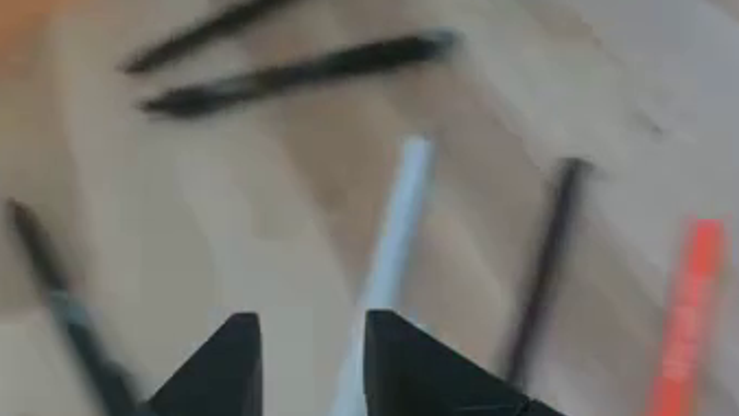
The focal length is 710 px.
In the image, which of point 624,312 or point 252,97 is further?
point 252,97

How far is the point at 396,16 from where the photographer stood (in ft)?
1.086

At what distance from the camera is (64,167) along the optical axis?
304mm

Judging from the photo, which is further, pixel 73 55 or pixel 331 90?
pixel 73 55

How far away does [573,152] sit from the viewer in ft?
0.882

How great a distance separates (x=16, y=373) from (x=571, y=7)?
266 millimetres

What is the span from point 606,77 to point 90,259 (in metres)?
0.212

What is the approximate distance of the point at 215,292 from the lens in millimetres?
252

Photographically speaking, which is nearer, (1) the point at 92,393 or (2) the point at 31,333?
(1) the point at 92,393

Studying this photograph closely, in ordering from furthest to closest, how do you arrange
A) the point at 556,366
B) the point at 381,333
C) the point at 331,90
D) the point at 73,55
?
1. the point at 73,55
2. the point at 331,90
3. the point at 556,366
4. the point at 381,333

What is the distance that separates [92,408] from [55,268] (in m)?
0.067

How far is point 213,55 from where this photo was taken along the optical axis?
0.335 m

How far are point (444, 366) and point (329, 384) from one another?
145 millimetres

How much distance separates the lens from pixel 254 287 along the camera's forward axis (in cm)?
25.1

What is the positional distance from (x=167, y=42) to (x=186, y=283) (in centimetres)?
14.3

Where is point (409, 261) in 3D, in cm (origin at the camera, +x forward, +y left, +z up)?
(24.9, -1.3, -1.8)

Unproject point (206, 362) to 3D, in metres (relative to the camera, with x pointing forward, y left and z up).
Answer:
(0.083, 0.020, -0.018)

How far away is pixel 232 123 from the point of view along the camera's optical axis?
12.01 inches

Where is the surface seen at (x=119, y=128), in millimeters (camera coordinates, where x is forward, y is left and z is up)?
(315, 116, 37)

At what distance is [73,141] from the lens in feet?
1.032

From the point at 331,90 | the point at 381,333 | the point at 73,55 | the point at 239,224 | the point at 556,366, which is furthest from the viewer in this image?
the point at 73,55

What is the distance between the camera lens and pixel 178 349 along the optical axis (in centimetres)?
23.9

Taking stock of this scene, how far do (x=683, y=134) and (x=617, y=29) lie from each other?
0.195ft
